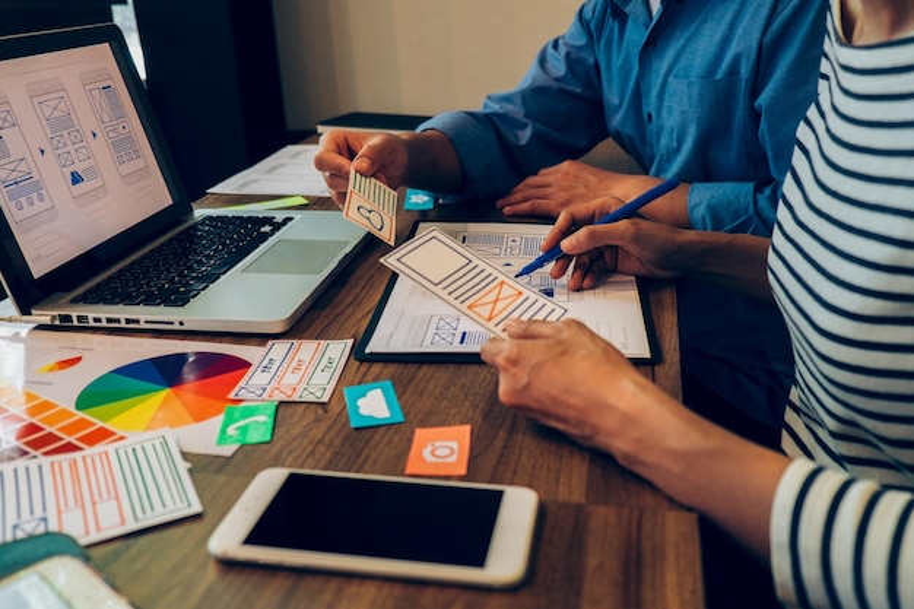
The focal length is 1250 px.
What's the depth of the blue pen @ (605, 219) in this frame (cm)? No need to be exact.
Answer:
100 cm
Give me a length estimate for the blue pen @ (605, 219). Answer in cm. No need to be exact.
Answer:
15 cm
What is the direct line distance between the blue pen @ (605, 219) and the laptop keyboard @ (184, 263) (cm)? No need to be exact.
Answer:
34 cm
What is the distance between the card with app sketch @ (469, 282) and the clipboard @ (467, 335), measured point to point (cm)? No need to be exact.
Answer:
4 cm
